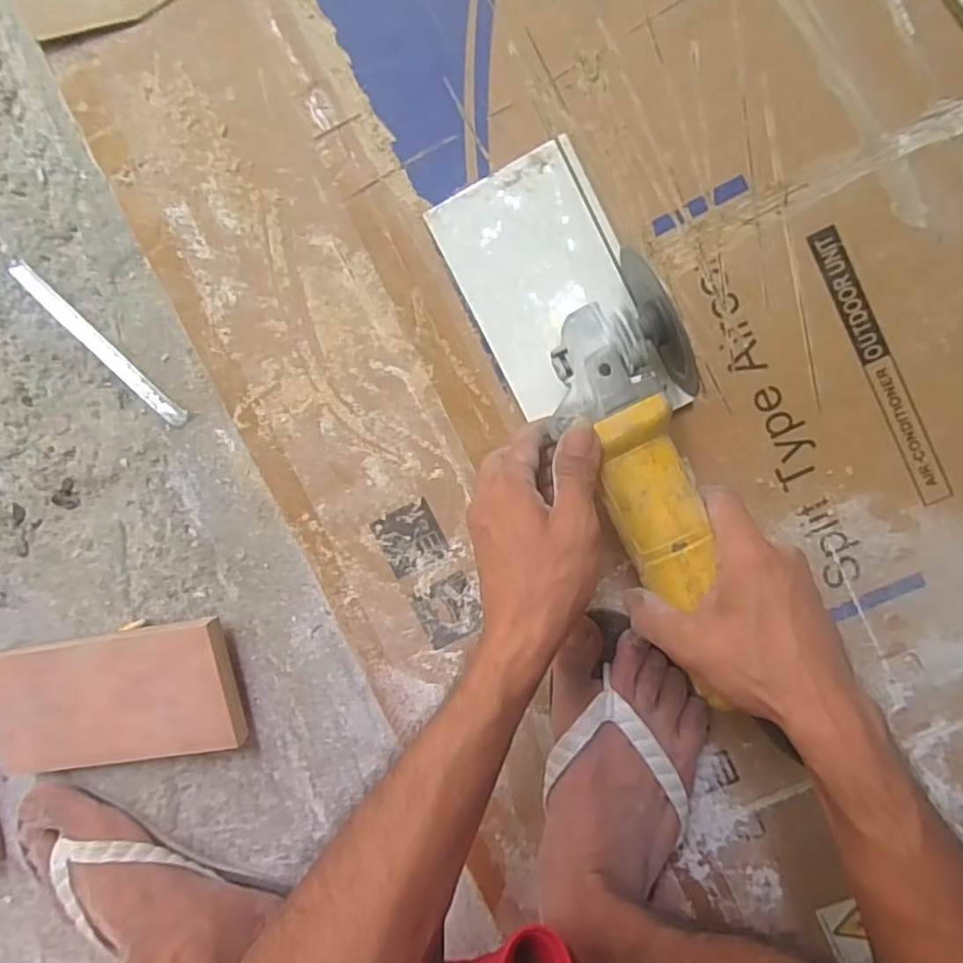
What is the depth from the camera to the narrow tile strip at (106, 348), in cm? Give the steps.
Edge pixels: (10, 264), (183, 424)
True size across the view ≈ 18.7 cm
Size in pixels = √((183 - 10)² + (424 - 264)²) = 236 px
Focal length ≈ 640 px
Distance = focal length · true size / size in pixels = 640 · 18.7 / 236 = 50.7 cm
